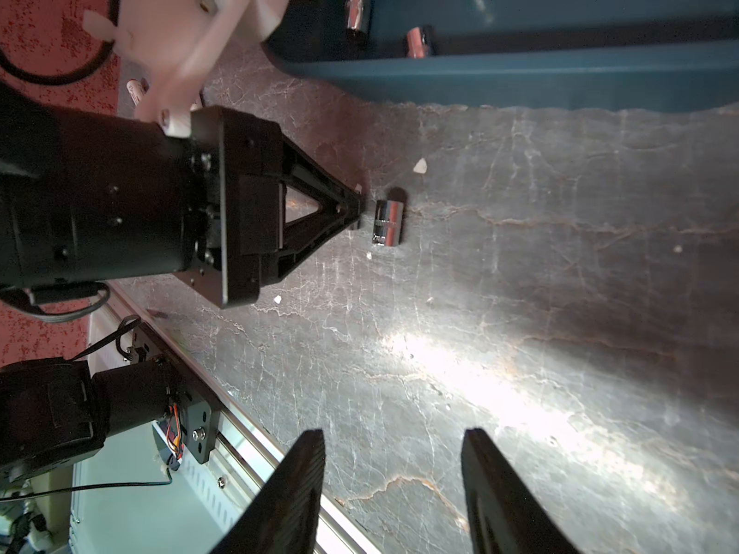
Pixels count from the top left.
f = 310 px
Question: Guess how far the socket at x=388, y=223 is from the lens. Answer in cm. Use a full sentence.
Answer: In camera coordinates, the socket at x=388, y=223 has a depth of 18.4 centimeters.

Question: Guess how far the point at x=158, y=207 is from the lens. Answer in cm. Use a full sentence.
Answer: In camera coordinates, the point at x=158, y=207 has a depth of 11.3 centimeters.

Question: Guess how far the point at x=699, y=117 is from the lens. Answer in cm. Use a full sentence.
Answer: In camera coordinates, the point at x=699, y=117 has a depth of 11.4 centimeters.

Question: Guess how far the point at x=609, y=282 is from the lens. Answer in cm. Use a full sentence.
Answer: In camera coordinates, the point at x=609, y=282 has a depth of 13.4 centimeters.

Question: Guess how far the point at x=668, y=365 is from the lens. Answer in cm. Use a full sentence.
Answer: In camera coordinates, the point at x=668, y=365 has a depth of 12.3 centimeters.

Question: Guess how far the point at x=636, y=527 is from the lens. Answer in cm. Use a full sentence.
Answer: In camera coordinates, the point at x=636, y=527 has a depth of 13.2 centimeters.

